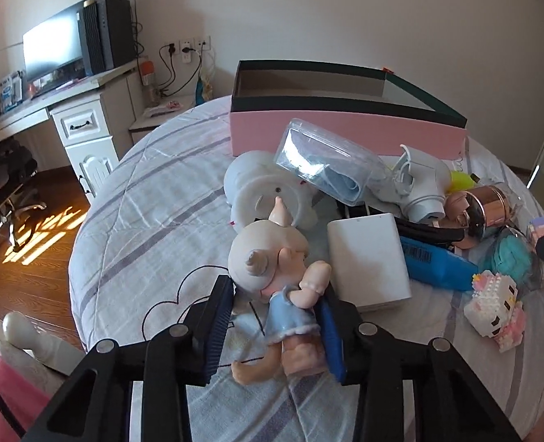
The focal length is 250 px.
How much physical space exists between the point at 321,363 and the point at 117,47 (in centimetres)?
130.8

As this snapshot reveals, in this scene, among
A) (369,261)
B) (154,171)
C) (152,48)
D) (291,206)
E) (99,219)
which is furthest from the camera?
(152,48)

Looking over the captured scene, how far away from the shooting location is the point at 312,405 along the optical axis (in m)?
0.09

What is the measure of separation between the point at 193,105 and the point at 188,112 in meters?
0.92

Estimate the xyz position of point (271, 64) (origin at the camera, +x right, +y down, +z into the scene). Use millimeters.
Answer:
(0, -262, 366)

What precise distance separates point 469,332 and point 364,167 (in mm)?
118

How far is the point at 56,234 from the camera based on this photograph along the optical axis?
1.05m

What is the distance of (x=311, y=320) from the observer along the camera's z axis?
9.3 centimetres

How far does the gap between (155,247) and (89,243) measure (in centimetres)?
5.9

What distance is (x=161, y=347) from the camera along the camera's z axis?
0.07 m

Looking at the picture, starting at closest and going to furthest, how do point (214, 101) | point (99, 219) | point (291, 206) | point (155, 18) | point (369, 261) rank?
point (369, 261), point (291, 206), point (99, 219), point (214, 101), point (155, 18)

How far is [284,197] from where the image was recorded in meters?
0.14

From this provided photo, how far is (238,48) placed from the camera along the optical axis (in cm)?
109.3

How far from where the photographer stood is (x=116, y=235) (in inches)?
6.09

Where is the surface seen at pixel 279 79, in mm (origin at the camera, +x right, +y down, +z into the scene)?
(13, -241, 385)

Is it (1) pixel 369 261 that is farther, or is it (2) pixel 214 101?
(2) pixel 214 101

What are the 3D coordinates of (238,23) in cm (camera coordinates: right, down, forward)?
(-16.7, -100.9, 99.2)

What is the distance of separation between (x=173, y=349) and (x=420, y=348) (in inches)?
3.20

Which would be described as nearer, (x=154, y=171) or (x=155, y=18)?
(x=154, y=171)

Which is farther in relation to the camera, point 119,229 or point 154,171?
point 154,171

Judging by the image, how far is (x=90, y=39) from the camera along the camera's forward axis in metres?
0.66

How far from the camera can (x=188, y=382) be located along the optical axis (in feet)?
0.21

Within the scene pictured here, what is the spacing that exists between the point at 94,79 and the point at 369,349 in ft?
3.65
